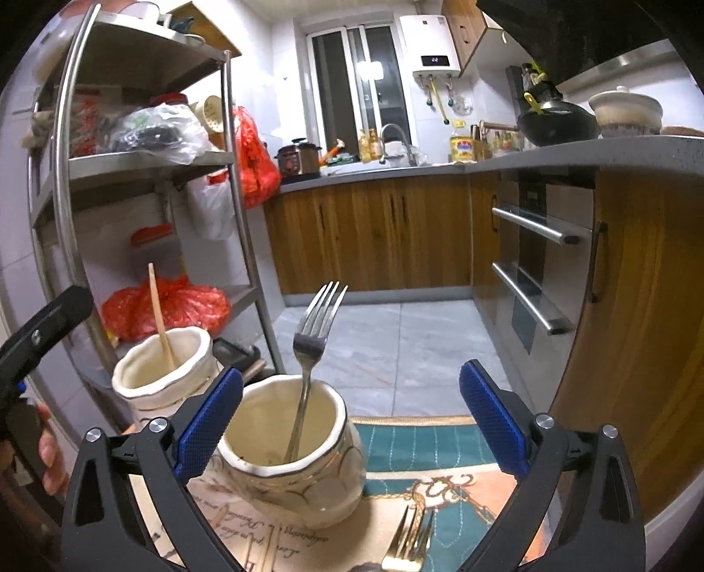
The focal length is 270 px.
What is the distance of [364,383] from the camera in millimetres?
1040

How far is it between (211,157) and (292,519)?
0.753 metres

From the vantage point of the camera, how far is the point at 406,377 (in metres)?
1.038

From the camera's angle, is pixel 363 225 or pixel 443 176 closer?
pixel 443 176

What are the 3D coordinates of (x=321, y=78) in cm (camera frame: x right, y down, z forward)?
(-26.0, -177.5, 174.7)

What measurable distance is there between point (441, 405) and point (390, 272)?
0.879m

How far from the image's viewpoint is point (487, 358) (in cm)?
104.2

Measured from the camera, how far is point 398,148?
5.637ft

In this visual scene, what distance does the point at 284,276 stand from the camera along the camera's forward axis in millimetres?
1722

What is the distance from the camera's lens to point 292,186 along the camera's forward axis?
4.806 feet

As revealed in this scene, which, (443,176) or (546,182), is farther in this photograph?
(443,176)

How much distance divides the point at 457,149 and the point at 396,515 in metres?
1.812

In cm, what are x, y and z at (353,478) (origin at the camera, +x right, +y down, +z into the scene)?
(0.0, 11.1, 13.3)

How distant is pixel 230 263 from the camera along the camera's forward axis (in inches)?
48.70

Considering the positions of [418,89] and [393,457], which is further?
[418,89]

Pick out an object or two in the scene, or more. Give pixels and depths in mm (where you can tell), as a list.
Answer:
- mat [440,449]: 195 mm
- silver fork [310,357]: 165 mm
- wooden chopstick [159,317]: 176 mm
- steel shelf rack [233,176]: 704 mm
- grey counter [572,154]
- oven [533,273]: 651 mm

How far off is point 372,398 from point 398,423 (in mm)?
774

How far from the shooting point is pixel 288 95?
161.1 centimetres
